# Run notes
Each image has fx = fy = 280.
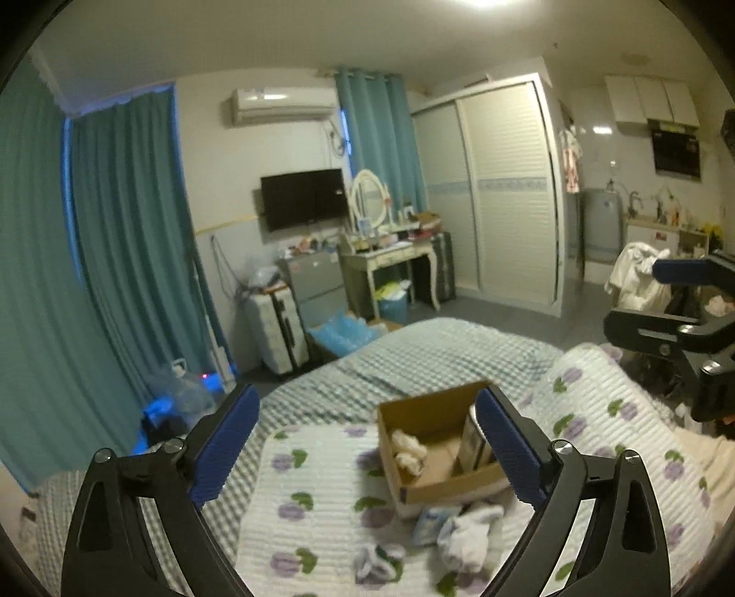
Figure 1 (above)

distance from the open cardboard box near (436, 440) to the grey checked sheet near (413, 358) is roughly 0.9 feet
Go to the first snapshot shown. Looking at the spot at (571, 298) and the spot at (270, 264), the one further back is the spot at (571, 298).
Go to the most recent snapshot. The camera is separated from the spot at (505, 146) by 6.1 feet.
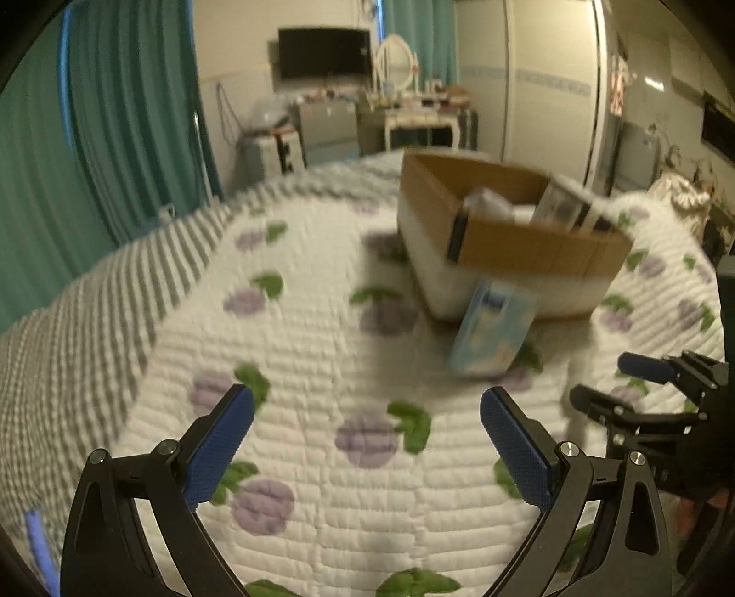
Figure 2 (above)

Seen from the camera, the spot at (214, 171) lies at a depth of 5.2 feet.
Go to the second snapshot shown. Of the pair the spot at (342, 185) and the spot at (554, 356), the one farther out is the spot at (342, 185).
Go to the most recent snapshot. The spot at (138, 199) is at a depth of 4.5 feet.
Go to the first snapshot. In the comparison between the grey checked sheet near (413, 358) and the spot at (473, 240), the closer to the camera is the grey checked sheet near (413, 358).
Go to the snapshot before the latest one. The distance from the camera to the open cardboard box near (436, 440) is 1.6 feet.
